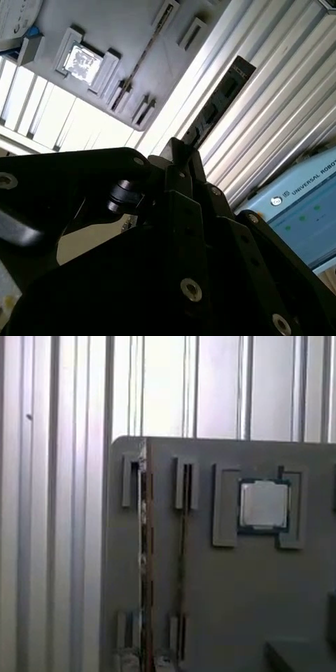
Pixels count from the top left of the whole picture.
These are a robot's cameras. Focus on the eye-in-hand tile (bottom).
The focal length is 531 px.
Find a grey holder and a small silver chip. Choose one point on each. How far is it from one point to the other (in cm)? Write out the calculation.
Grey holder: pixel (240, 616), depth: about 37.9 cm
Small silver chip: pixel (263, 504), depth: about 36.5 cm
Offset in the image plane: about 8.2 cm
Depth offset = 37.9 - 36.5 = 1.4 cm
Total distance = sqrt(offset in the image plane^2 + depth offset^2) = sqrt(8.2^2 + 1.4^2) = 8.3 cm
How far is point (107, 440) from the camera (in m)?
0.38
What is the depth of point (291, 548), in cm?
36.9
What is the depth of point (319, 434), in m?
0.38
